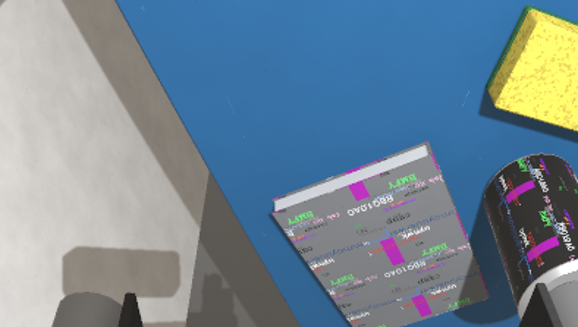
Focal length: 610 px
> How far back from the lens is the spot at column 282, row 21 in centimetres?
35.8
> How far back from the lens is the spot at column 345, row 54 in centimetres?
37.2
> How far back from the lens is the book near column 385, row 241 in centimetres?
45.4
> How far back from the lens is the can near column 547, row 229 in centimetres?
36.4
